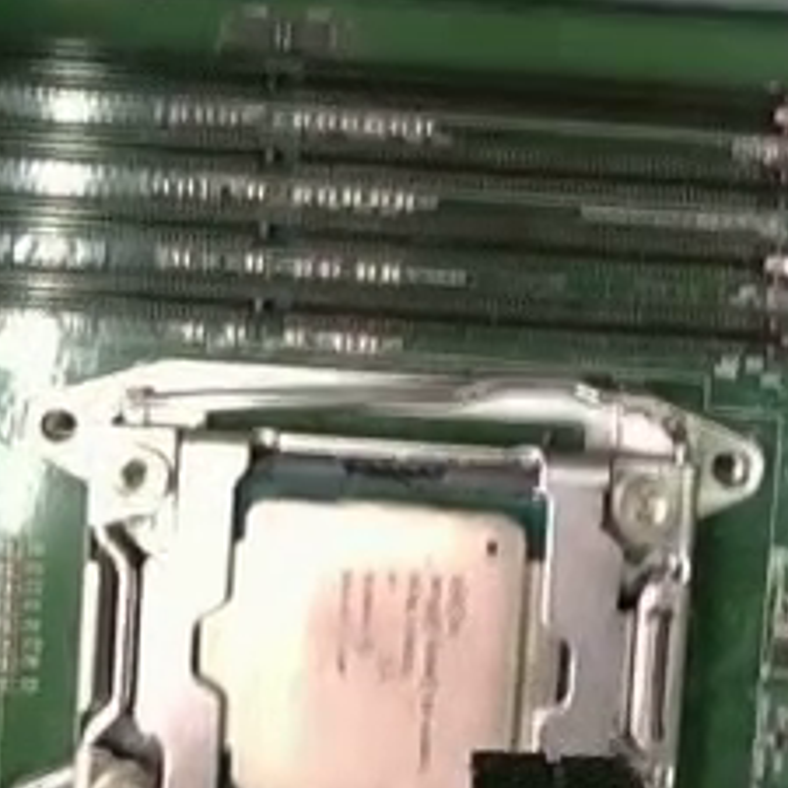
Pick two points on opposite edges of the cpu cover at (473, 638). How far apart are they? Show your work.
Actual span ≈ 8.2 cm
Edges: (84, 618), (683, 649)
Apparent span = √((683 - 84)² + (649 - 618)²) = 600 px
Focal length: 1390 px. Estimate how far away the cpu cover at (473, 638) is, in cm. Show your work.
Distance = focal length · actual span / apparent span = 1390 · 8.2 / 600 = 19.0 cm
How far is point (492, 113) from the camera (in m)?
0.192
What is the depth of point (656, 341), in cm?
19.4
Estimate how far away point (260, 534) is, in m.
0.188
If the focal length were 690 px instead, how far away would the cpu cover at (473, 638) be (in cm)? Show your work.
Distance = focal length · actual span / apparent span = 690 · 8.2 / 600 = 9.4 cm
